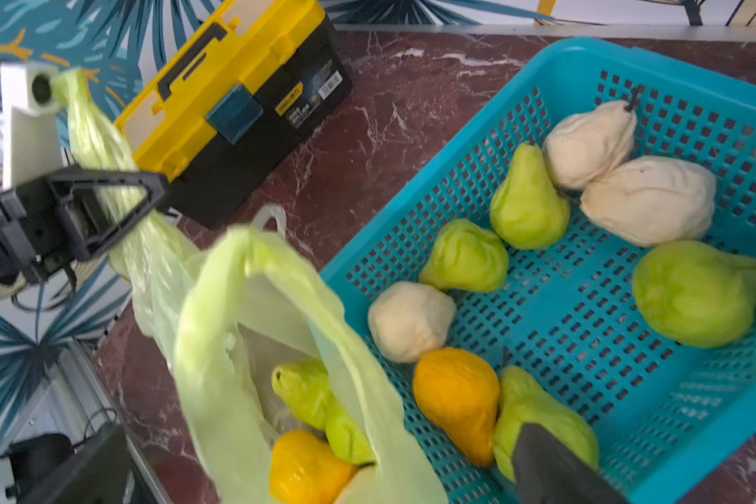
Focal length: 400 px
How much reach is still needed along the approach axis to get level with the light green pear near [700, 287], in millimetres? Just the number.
162
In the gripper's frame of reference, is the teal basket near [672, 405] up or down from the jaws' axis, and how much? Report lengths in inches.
down by 5.7
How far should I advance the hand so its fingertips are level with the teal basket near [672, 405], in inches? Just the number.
5.2
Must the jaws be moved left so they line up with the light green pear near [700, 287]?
no
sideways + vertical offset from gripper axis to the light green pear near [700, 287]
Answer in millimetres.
right by 258, down by 73
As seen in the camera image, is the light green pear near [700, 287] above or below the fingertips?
above
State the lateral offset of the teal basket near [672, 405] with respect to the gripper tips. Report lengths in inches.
right by 9.6
